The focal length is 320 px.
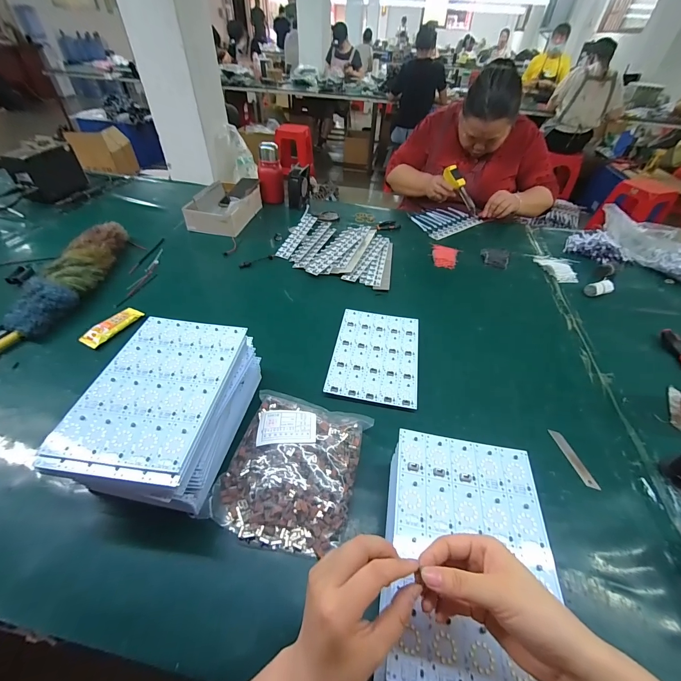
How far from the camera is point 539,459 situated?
49.7cm

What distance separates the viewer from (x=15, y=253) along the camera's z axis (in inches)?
35.39

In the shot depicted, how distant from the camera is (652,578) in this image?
392mm

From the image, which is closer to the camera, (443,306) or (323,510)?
(323,510)

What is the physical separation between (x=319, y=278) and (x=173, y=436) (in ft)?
1.765

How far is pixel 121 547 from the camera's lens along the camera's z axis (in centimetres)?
38.5

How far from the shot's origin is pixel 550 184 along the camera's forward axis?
44.61 inches

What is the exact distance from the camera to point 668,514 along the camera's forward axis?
0.446 meters

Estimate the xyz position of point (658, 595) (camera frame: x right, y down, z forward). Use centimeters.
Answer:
(38.1, 30.6, 37.9)

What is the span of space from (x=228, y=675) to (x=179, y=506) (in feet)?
0.579

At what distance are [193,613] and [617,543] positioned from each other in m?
0.537

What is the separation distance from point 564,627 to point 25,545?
0.557m

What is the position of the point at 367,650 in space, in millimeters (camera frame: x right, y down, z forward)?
(19, 221, 227)

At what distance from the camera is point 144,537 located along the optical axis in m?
0.393

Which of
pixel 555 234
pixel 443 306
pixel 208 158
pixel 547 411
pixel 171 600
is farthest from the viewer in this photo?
pixel 208 158

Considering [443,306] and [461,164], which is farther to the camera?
[461,164]

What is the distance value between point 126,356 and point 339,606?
41.9 centimetres

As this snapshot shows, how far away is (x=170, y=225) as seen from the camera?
0.987 m

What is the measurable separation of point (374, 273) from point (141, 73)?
2.158m

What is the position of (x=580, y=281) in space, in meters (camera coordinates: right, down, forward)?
(0.642, -0.158, 0.847)

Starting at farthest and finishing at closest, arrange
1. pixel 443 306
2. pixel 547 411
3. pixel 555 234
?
pixel 555 234, pixel 443 306, pixel 547 411

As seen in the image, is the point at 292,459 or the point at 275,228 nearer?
the point at 292,459

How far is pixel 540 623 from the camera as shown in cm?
22.1
